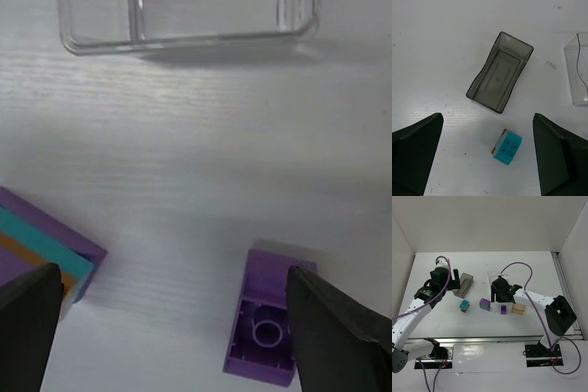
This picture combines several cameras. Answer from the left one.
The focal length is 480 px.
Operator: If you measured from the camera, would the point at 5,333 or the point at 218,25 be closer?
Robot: The point at 5,333.
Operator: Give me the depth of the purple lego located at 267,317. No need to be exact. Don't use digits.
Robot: Twenty-one centimetres.
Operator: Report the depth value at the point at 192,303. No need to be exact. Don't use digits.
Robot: Twenty-three centimetres.
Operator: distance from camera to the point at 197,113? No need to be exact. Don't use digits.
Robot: Twenty-one centimetres.
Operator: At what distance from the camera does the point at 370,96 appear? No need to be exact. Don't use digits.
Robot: Twenty centimetres.
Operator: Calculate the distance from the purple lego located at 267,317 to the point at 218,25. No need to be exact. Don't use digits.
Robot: Thirteen centimetres.
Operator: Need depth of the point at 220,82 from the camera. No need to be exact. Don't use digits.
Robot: Twenty-one centimetres.
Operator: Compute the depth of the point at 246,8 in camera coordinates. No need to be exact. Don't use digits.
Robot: Twenty centimetres.
